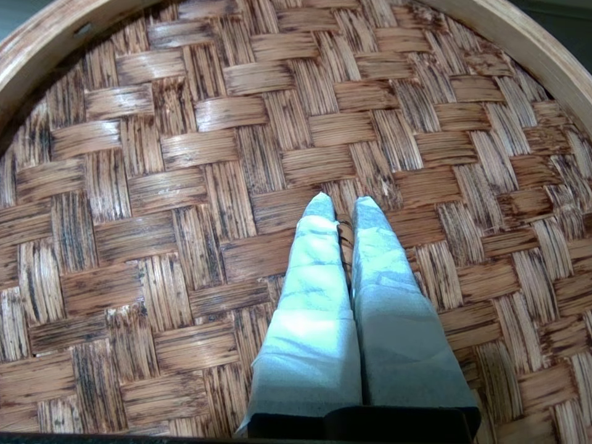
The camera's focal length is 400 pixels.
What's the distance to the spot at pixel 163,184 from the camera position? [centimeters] ~13.3 centimeters
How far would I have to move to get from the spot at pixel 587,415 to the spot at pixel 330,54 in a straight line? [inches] ~6.0 inches
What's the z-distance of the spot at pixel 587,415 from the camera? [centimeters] ~12.7 centimeters
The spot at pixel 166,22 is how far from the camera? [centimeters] ~14.8 centimeters
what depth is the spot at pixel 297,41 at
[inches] ~5.9 inches
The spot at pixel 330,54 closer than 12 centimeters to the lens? No
